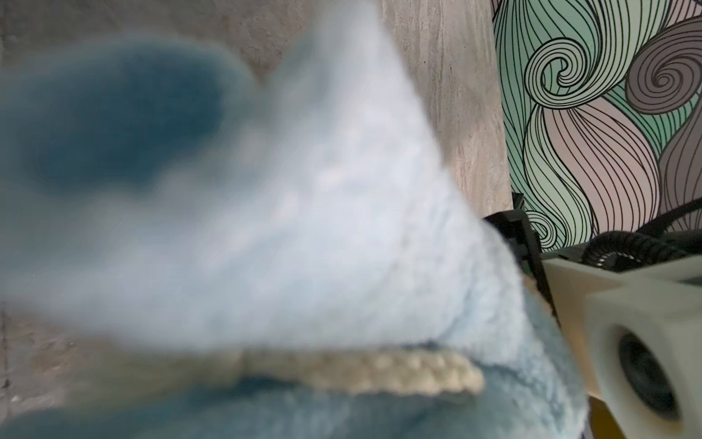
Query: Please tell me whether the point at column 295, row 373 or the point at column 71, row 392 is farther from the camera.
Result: The point at column 71, row 392 is further.
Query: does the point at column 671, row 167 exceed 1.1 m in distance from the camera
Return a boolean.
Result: False
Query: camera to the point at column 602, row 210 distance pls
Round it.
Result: 0.59 m, roughly.
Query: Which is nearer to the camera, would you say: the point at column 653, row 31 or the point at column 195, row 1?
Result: The point at column 195, row 1 is closer to the camera.
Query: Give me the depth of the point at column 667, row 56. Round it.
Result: 0.42 m, roughly.
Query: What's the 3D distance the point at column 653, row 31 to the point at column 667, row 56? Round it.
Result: It's about 0.04 m.
